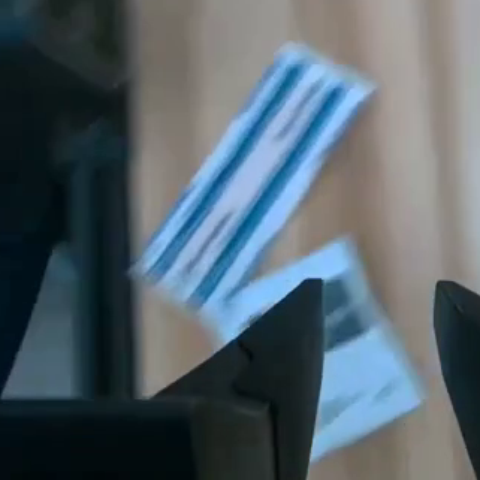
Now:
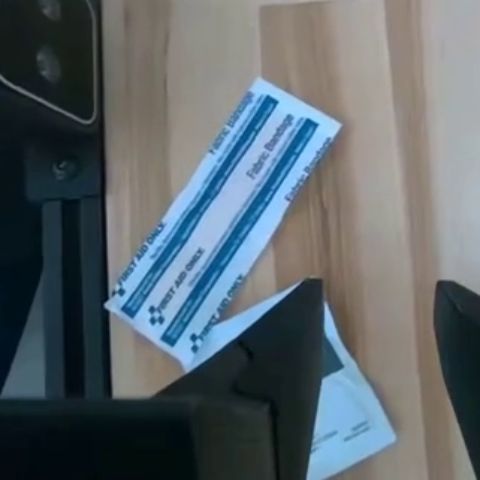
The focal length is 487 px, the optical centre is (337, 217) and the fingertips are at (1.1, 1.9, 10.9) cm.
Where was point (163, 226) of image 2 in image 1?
[191, 190]
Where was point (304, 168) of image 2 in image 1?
[332, 133]
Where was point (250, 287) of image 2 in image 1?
[277, 252]
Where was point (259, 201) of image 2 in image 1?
[287, 166]
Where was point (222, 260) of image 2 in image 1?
[250, 225]
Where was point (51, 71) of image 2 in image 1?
[83, 27]
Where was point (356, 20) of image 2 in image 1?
out of view
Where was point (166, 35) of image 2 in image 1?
out of view
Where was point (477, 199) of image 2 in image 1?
out of view
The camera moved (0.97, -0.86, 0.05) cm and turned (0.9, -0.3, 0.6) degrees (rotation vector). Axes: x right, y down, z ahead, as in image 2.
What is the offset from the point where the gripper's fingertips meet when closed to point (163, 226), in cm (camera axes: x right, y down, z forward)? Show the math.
Match in image 1: (191, 190)
Lens distortion: small
Corrected for the turn = (191, 190) rotated by (-0.9, 0.3, -0.6) degrees = (194, 199)
Shift in x = 194 - 163 = 31 px
Pixels from centre = 194 - 337 = -143 px
Depth = (focal length * move right - pixels from centre * move ahead) / shift = (487 * 0.97 - (-143) * 0.05) / 31 = (472.39 - (-7.15)) / 31 = 479.54 / 31 = 15.5 cm
Right of the camera = (x - centre x) * depth / focal length = (163 - 337) * 15.5 / 487 = -5.5 cm
Down from the camera = (y - centre y) * depth / focal length = (226 - 217) * 15.5 / 487 = 0.3 cm
Offset = (right, down, depth) - fingertips = (-5.5, 0.3, 15.5) - (1.1, 1.9, 10.9) = (-6.6, -1.6, 4.6) cm
Would closing now pinch that exact spot? no
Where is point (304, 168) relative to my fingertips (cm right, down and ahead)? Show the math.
Match in image 1: (332, 133)
Lens distortion: small
Corrected for the turn = (332, 133) rotated by (-0.9, 0.3, -0.6) degrees = (334, 141)
Shift in x = 334 - 304 = 30 px
Pixels from centre = 334 - 337 = -3 px
Depth = (focal length * move right - pixels from centre * move ahead) / shift = (487 * 0.97 - (-3) * 0.05) / 30 = (472.39 - (-0.15)) / 30 = 472.54 / 30 = 15.8 cm
Right of the camera = (x - centre x) * depth / focal length = (304 - 337) * 15.8 / 487 = -1.1 cm
Down from the camera = (y - centre y) * depth / focal length = (168 - 217) * 15.8 / 487 = -1.6 cm
Offset = (right, down, depth) - fingertips = (-1.1, -1.6, 15.8) - (1.1, 1.9, 10.9) = (-2.2, -3.5, 4.9) cm
Would closing now pinch that exact spot? no
